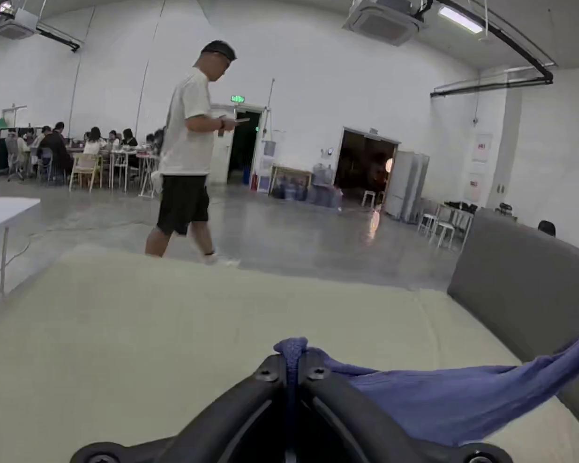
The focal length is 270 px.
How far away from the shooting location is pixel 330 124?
6564 mm

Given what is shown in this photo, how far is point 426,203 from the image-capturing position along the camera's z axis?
21.087 ft

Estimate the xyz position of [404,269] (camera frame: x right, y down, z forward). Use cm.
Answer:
(145.9, 47.7, 315.6)

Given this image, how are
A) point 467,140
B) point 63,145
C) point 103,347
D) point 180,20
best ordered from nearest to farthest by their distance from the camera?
point 103,347, point 63,145, point 180,20, point 467,140

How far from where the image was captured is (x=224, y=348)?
2.285 feet

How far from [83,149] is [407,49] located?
8358mm

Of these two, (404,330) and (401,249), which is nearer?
(404,330)

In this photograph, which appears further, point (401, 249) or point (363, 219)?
point (363, 219)

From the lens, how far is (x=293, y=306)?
3.238 feet

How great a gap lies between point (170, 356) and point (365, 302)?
816mm

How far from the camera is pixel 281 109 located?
250.56 inches

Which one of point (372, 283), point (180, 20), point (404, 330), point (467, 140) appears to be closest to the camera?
point (404, 330)

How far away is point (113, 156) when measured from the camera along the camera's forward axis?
4255 mm

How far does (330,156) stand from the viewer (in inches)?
267.48

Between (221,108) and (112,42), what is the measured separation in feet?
13.484

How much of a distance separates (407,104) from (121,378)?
26.491 ft

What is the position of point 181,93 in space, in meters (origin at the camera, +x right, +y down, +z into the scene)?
(-0.594, -0.772, 1.278)

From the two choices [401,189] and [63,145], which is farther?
[401,189]

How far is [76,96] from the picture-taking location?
5.543 meters

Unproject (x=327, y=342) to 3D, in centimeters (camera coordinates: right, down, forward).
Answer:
(12.4, 35.6, 80.4)

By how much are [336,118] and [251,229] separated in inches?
177.10

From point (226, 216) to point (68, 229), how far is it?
2269mm

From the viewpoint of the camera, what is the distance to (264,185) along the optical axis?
6.702 metres
